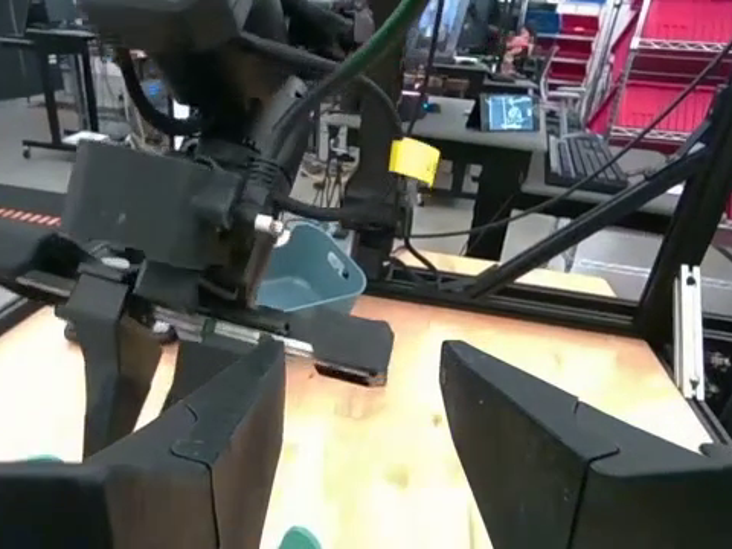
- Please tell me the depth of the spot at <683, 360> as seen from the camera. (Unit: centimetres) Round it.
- 56cm
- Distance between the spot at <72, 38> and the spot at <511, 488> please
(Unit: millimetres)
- 4303mm
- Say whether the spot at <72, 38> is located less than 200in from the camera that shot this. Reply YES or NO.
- YES
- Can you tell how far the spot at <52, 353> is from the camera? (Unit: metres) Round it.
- 0.48m
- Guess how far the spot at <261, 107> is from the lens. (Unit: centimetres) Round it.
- 20cm
